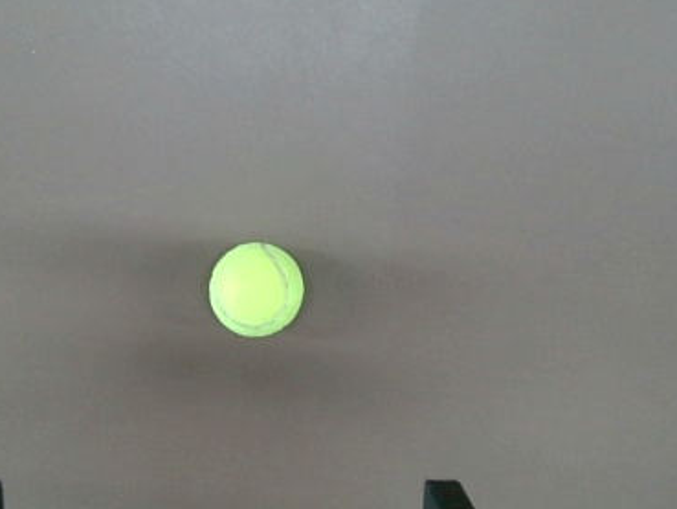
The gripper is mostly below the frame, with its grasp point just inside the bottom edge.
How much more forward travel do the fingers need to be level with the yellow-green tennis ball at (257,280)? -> Approx. 12.5 inches.
